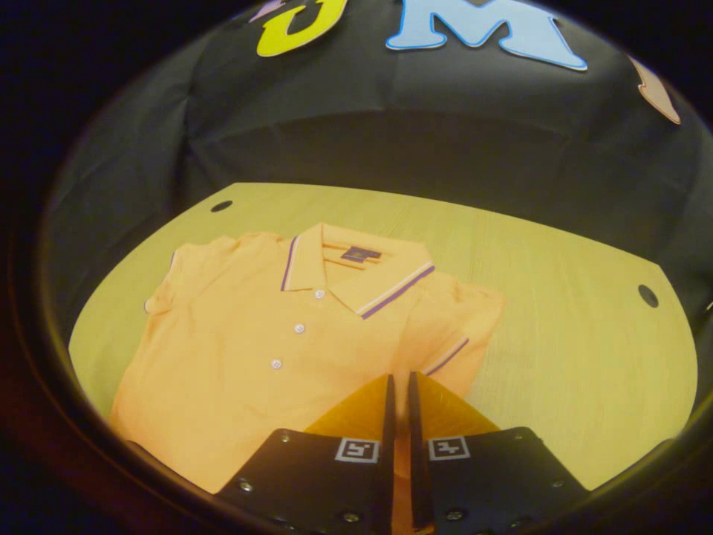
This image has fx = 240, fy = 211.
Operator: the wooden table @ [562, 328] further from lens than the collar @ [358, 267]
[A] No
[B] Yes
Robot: [A] No
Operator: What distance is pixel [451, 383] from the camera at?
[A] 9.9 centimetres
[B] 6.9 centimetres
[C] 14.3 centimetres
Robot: [C] 14.3 centimetres
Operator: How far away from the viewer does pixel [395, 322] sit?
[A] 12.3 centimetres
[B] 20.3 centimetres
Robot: [B] 20.3 centimetres
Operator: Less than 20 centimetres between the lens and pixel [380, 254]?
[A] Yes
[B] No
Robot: [B] No
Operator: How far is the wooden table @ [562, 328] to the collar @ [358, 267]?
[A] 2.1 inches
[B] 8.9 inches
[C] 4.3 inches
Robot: [B] 8.9 inches
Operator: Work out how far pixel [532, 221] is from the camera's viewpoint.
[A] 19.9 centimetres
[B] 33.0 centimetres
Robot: [B] 33.0 centimetres
